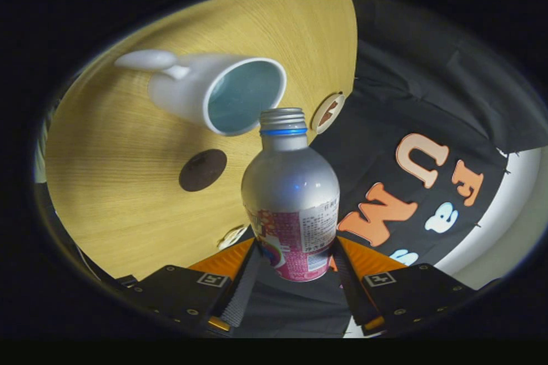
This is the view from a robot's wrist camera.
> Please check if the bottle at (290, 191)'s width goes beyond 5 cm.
Yes
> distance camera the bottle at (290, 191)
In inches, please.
3.9 in
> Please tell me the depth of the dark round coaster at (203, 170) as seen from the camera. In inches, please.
11.2 in
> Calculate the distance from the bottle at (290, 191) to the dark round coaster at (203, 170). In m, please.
0.244 m
